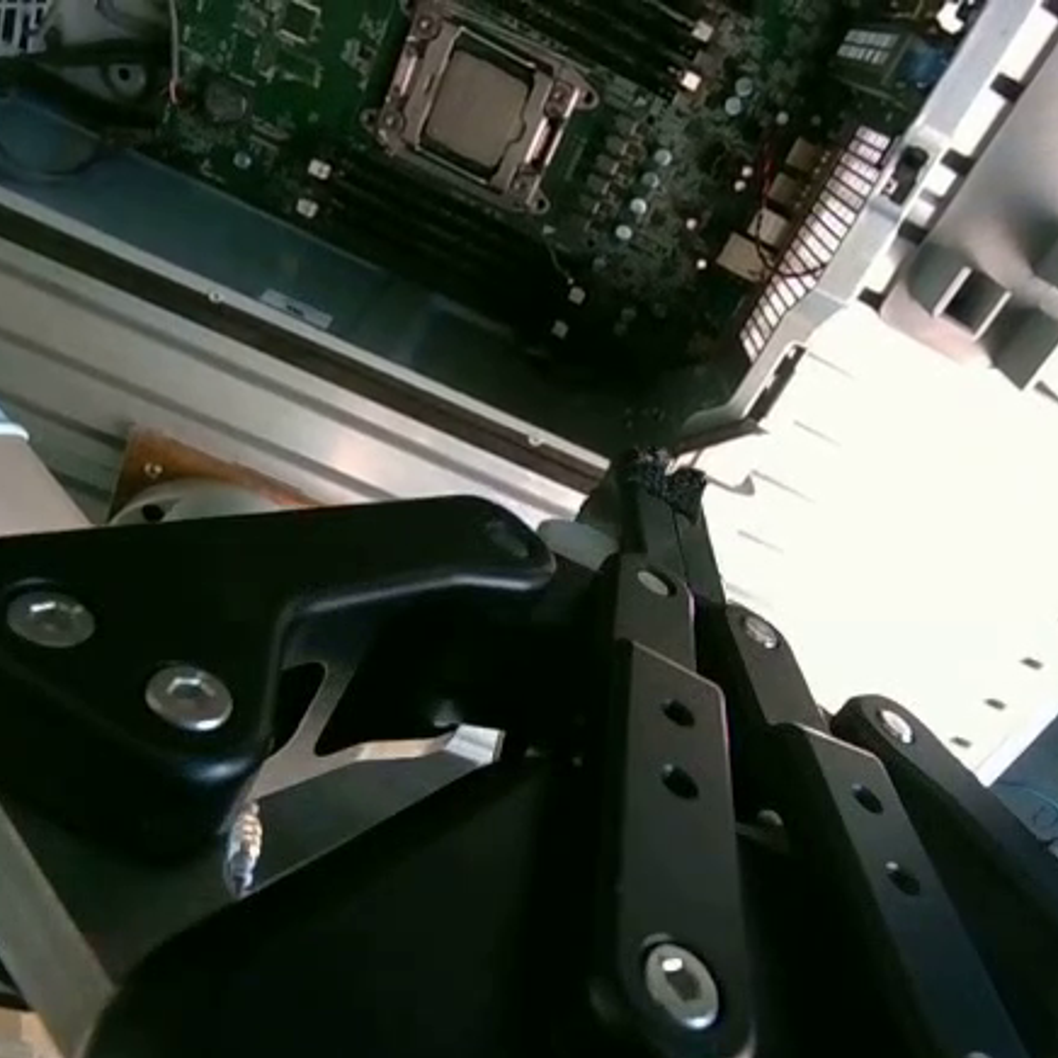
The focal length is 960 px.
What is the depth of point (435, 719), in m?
0.116
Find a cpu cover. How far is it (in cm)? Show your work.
Position in the image: (413, 90)
Opposite edges: (399, 64), (557, 145)
Span in the image = √((557 - 399)² + (145 - 64)²) = 178 px
True span ≈ 8.4 cm
Depth = focal length × true span / span in the image = 960 × 8.4 / 178 = 45.3 cm
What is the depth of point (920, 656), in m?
0.669
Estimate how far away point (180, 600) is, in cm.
8.5
